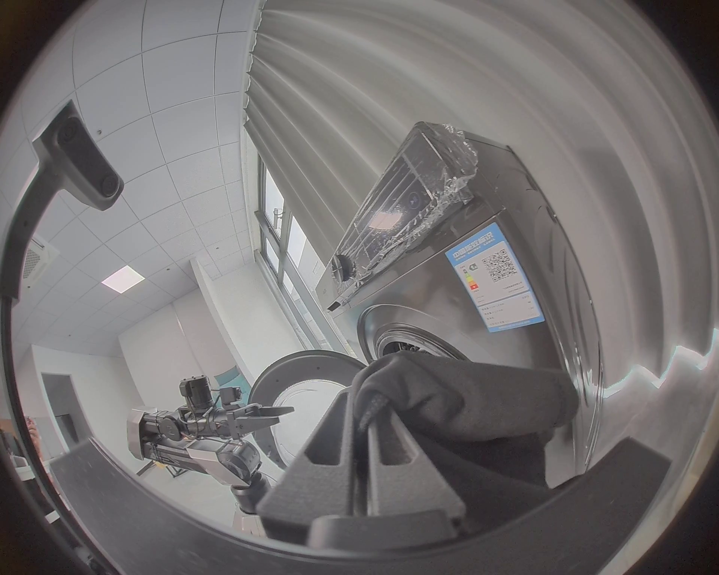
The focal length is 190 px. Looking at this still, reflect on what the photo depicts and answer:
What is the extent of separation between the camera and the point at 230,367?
3086mm

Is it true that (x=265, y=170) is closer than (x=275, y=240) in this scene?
Yes

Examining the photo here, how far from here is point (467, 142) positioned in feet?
0.499

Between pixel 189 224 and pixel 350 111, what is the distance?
2.658m

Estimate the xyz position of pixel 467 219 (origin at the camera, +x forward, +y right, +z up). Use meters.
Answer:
(0.168, 0.104, 0.066)

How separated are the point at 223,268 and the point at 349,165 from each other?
3.802m

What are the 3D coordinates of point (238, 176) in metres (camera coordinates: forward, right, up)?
(2.061, -1.581, 1.441)

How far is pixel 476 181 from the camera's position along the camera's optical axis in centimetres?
14.9

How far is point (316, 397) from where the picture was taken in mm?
502

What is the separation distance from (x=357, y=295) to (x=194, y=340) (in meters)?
4.162

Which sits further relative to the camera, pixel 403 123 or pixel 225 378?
pixel 225 378

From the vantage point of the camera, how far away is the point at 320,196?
3.437 feet

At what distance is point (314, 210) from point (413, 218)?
109.3cm

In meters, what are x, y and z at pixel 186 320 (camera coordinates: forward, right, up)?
(2.964, -3.372, -0.638)

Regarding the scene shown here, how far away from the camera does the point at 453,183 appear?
0.152 metres

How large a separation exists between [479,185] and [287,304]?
155.66 inches

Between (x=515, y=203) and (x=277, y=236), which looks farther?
(x=277, y=236)

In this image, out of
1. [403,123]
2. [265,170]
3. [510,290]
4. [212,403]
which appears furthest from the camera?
[265,170]

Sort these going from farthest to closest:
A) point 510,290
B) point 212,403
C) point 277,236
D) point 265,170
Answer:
point 277,236
point 265,170
point 212,403
point 510,290

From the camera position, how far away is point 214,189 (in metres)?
1.947

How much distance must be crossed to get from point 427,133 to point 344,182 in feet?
2.707

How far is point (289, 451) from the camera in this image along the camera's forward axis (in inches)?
18.09

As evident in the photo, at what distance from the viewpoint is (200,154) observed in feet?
4.696
